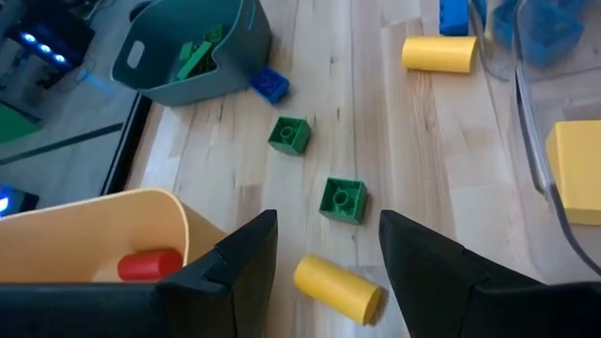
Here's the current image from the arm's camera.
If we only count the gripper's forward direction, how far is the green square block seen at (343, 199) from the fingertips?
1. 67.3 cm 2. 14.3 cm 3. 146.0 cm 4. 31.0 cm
2. 14.3 cm
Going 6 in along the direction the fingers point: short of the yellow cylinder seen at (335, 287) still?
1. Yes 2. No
2. No
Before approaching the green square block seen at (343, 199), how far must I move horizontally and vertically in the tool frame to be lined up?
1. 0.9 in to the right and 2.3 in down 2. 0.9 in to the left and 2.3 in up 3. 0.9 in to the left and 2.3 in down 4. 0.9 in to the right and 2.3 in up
1. 0.9 in to the right and 2.3 in down
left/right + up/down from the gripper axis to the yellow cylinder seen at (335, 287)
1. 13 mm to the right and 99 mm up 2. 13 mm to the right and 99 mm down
2. 13 mm to the right and 99 mm down
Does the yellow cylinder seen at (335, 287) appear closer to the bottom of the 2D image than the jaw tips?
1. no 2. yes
2. yes
